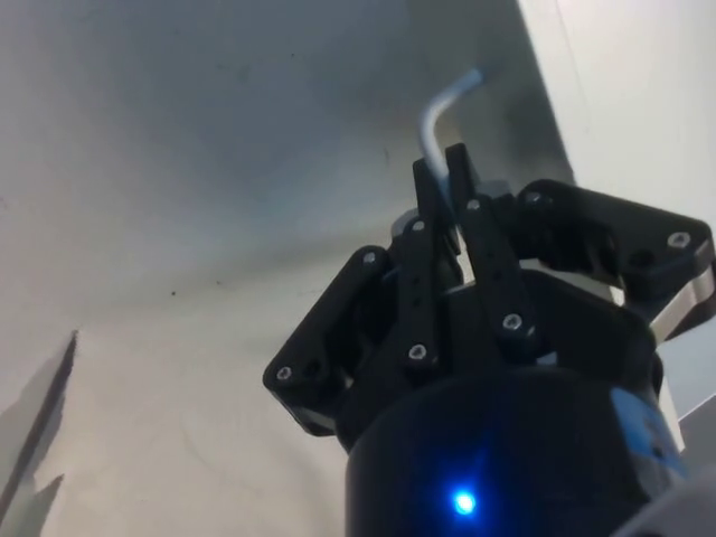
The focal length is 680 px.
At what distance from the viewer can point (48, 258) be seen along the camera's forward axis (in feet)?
1.50

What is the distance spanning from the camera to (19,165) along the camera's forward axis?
0.43 m

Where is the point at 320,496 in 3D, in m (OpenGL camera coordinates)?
(-0.038, -0.203, -0.640)

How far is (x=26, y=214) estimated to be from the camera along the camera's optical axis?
17.33 inches

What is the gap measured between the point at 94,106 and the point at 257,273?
0.17 metres

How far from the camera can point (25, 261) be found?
1.478 feet

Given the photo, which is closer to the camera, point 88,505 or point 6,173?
point 6,173

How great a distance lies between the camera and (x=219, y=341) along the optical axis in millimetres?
534

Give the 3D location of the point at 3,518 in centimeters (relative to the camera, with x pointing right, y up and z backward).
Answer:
(-26.6, -17.8, -51.0)

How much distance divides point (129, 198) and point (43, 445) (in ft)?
0.64

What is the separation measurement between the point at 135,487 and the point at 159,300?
0.532 ft

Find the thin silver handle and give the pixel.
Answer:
(429, 125)

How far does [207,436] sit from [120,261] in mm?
171

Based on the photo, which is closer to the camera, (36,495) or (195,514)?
(36,495)

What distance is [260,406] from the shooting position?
57.3cm

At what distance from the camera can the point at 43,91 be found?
16.48 inches

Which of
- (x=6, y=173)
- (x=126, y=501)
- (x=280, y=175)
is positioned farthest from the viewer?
(x=126, y=501)

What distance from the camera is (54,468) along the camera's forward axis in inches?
19.85
